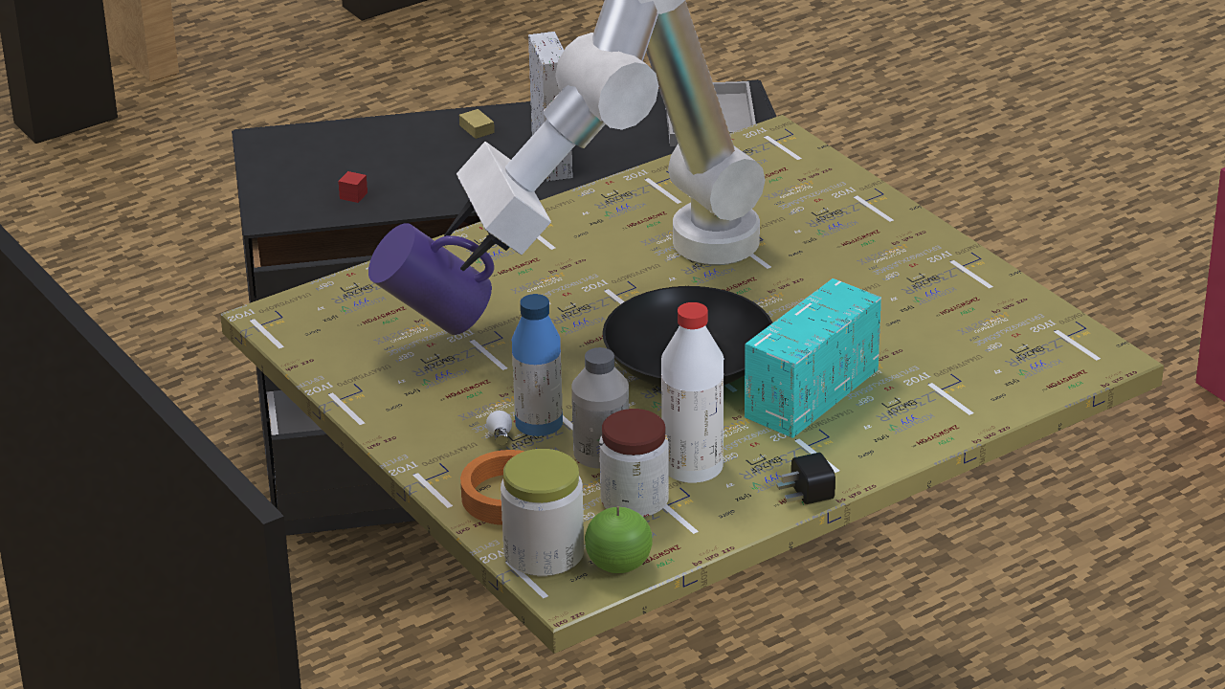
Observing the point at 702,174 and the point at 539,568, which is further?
the point at 702,174

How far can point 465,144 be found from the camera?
13.279 feet

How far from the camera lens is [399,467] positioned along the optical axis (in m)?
2.945

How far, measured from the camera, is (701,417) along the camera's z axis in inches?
113.02

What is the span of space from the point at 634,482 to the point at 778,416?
8.52 inches

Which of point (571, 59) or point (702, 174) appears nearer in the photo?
point (571, 59)

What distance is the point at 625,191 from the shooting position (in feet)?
11.172

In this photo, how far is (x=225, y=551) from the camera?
2.539 m

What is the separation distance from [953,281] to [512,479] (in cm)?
71.1

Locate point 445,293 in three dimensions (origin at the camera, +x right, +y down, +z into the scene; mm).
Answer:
(-180, -55, 3060)

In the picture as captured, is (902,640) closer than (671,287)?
No

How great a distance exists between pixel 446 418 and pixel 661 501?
28.5 centimetres

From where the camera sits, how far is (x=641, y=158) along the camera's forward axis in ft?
13.148

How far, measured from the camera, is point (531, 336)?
2926 mm

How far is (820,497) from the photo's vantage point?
287.3cm

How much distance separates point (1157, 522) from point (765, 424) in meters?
1.307

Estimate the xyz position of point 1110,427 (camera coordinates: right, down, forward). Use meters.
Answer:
(0.757, 0.126, 4.325)
